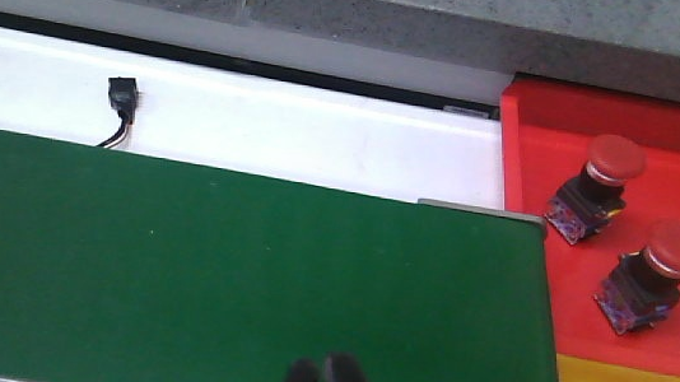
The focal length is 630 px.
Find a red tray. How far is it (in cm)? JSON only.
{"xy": [553, 119], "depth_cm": 52.2}
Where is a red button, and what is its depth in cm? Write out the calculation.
Position in the image: (615, 154)
Edge pixels: (588, 157), (644, 157)
Span in pixels = 644 − 588 = 56 px
Actual span ≈ 3.5 cm
Distance = focal length × actual span ÷ span in pixels = 630 × 3.5 ÷ 56 = 39.4 cm
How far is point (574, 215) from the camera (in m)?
0.439
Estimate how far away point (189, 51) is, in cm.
54.7
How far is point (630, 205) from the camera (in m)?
0.485
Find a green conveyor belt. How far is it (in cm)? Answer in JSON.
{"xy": [80, 268], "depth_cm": 32.5}
